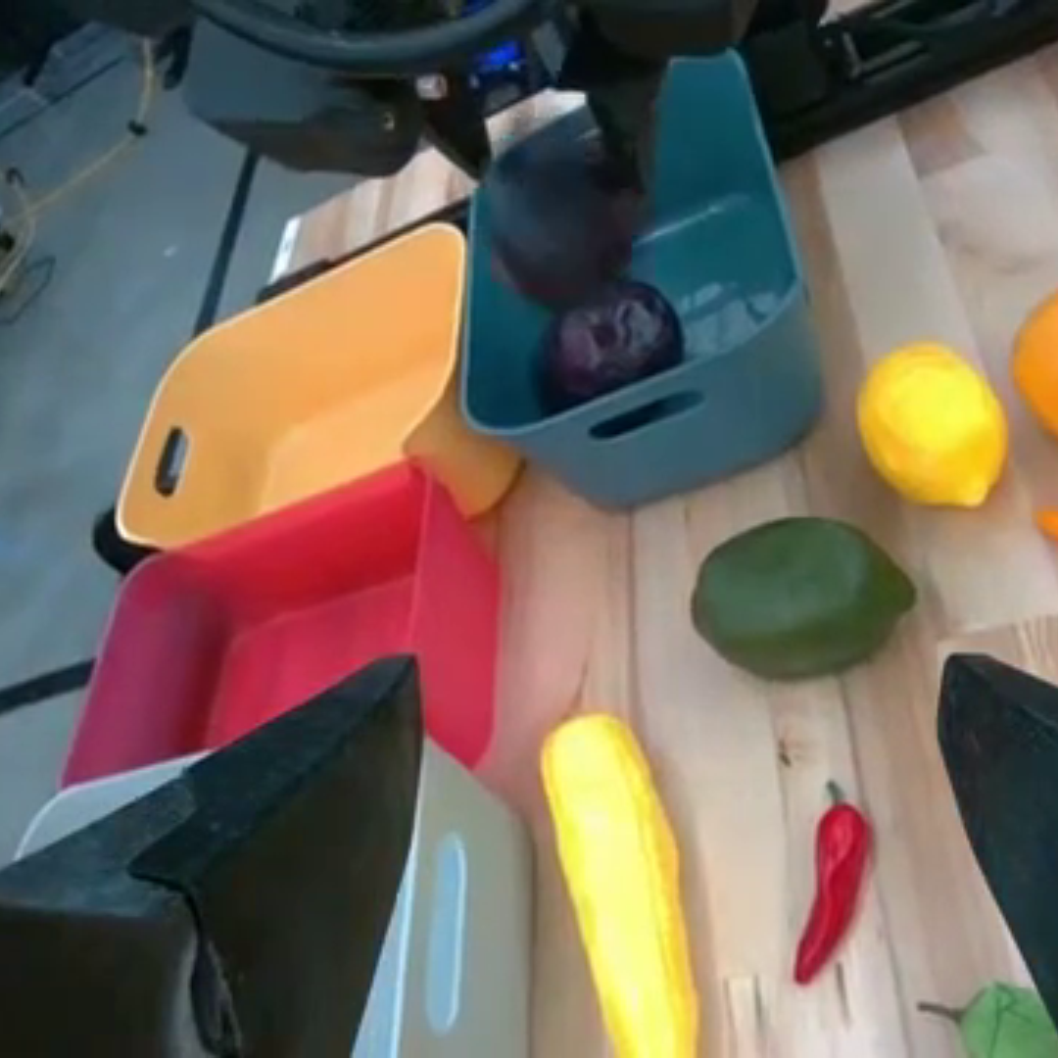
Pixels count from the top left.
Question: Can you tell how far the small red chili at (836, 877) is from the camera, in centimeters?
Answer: 29.3

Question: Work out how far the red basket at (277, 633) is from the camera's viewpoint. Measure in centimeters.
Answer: 49.2

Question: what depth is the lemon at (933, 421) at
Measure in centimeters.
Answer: 32.8

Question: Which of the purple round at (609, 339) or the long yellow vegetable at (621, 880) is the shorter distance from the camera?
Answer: long yellow vegetable

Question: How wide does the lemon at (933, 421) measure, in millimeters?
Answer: 49

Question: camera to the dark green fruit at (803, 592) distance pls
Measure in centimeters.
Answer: 31.8

